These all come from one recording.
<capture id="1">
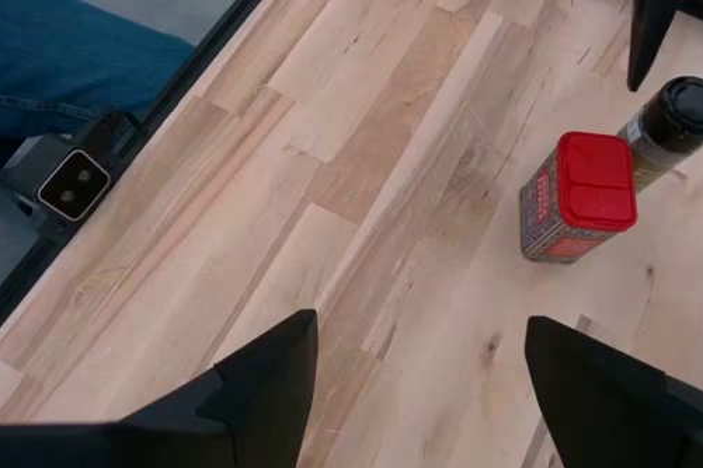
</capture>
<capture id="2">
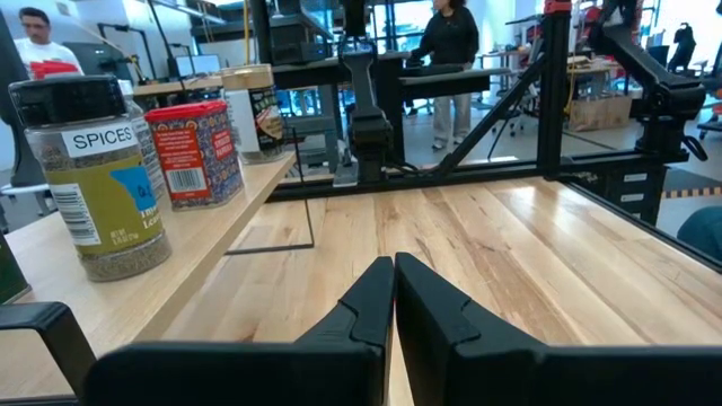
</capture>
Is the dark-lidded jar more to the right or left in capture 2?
left

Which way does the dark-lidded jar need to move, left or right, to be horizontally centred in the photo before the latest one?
left

